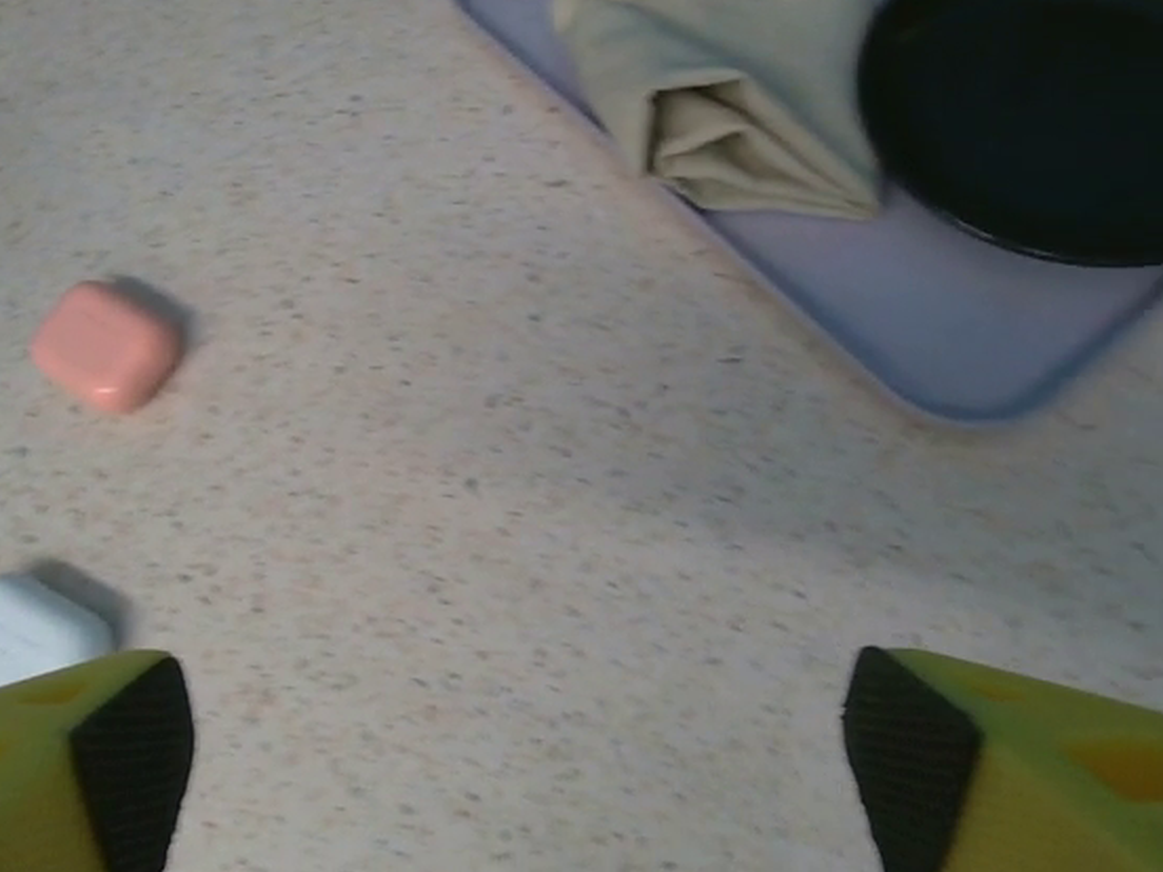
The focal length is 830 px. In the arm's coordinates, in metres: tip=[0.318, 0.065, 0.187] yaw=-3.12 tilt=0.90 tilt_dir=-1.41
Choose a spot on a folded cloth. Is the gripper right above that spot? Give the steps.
Folded cloth: at (738, 41)
Spot straight below the gripper: (613, 735)
Error right in the picture ≈ 0.063 m
Error up in the picture ≈ 0.242 m
Picture right, in the arm's axes = (cos(yaw), sin(yaw)) = (cos(-3.12), sin(-3.12)) = (-1.000, -0.022)
Picture up, in the arm's axes = (-sin(yaw), cos(yaw)) = (0.022, -1.000)
Move = error right · picture right + error up · picture up = 0.063 · (-1.000, -0.022) + 0.242 · (0.022, -1.000) = (-0.058, -0.243) m
New position = tip + move = (0.318, 0.065) + (-0.058, -0.243) = (0.260, -0.178) m
Distance to move = √((-0.058)² + (-0.243)²) = 0.250 m
Lined up (within 0.02 m)? 0.250 ≥ 0.02, so no
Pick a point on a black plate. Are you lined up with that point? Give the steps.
Black plate: at (1031, 81)
Spot straight below the gripper: (613, 735)
Error right in the picture ≈ 0.167 m
Error up in the picture ≈ 0.219 m
Picture right, in the arm's axes = (cos(yaw), sin(yaw)) = (cos(-3.12), sin(-3.12)) = (-1.000, -0.022)
Picture up, in the arm's axes = (-sin(yaw), cos(yaw)) = (0.022, -1.000)
Move = error right · picture right + error up · picture up = 0.167 · (-1.000, -0.022) + 0.219 · (0.022, -1.000) = (-0.162, -0.223) m
New position = tip + move = (0.318, 0.065) + (-0.162, -0.223) = (0.156, -0.158) m
Distance to move = √((-0.162)² + (-0.223)²) = 0.276 m
Lined up (within 0.02 m)? 0.276 ≥ 0.02, so no
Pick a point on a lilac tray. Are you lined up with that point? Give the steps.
Lilac tray: at (925, 333)
Spot straight below the gripper: (613, 735)
Error right in the picture ≈ 0.113 m
Error up in the picture ≈ 0.124 m
Picture right, in the arm's axes = (cos(yaw), sin(yaw)) = (cos(-3.12), sin(-3.12)) = (-1.000, -0.022)
Picture up, in the arm's axes = (-sin(yaw), cos(yaw)) = (0.022, -1.000)
Move = error right · picture right + error up · picture up = 0.113 · (-1.000, -0.022) + 0.124 · (0.022, -1.000) = (-0.110, -0.126) m
New position = tip + move = (0.318, 0.065) + (-0.110, -0.126) = (0.208, -0.061) m
Distance to move = √((-0.110)² + (-0.126)²) = 0.167 m
Lined up (within 0.02 m)? 0.167 ≥ 0.02, so no
